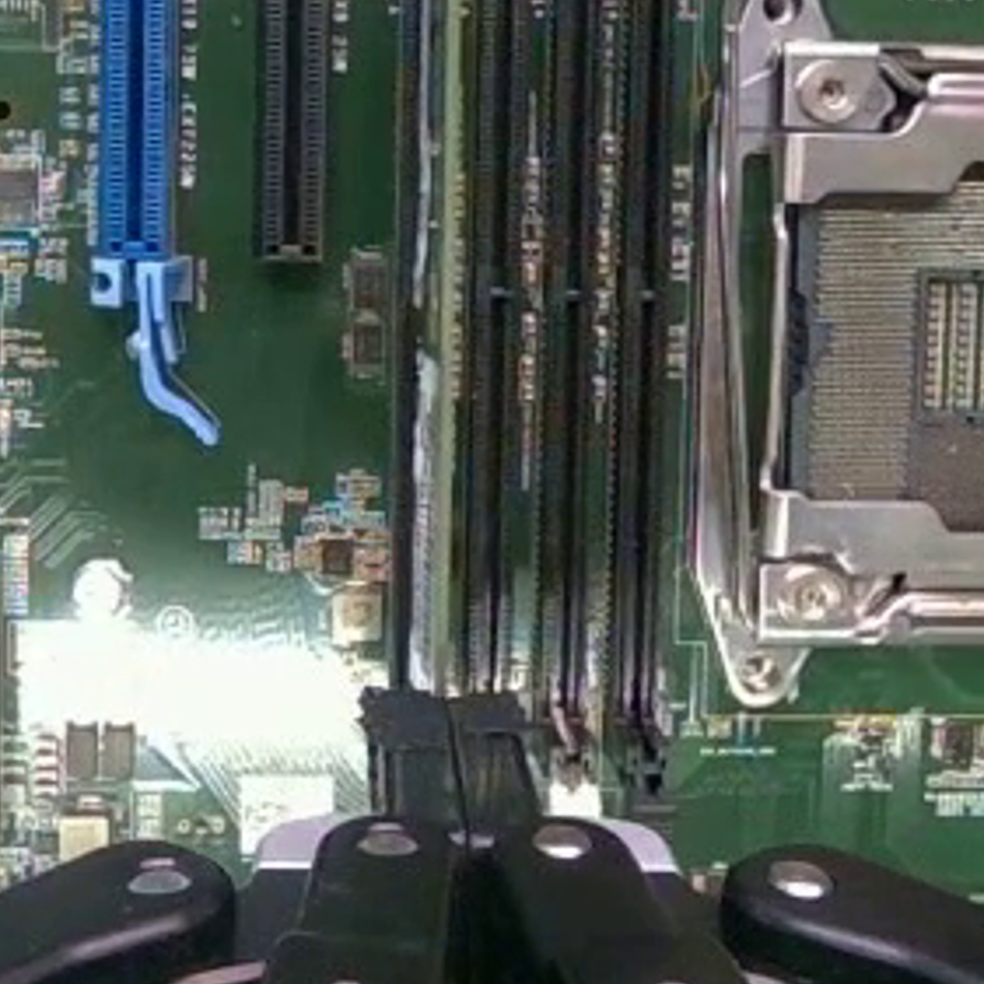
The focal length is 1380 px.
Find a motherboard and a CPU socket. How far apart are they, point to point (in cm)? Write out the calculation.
Motherboard: pixel (639, 96), depth ≈ 19.1 cm
CPU socket: pixel (978, 425), depth ≈ 19.4 cm
Gap across the image ≈ 6.7 cm
Depth gap = 19.4 − 19.1 = 0.3 cm
Total distance = √(gap across the image² + depth gap²) = √(6.7² + 0.3²) = 6.7 cm
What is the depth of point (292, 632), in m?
0.20
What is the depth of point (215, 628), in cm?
19.4
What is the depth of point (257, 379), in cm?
19.3
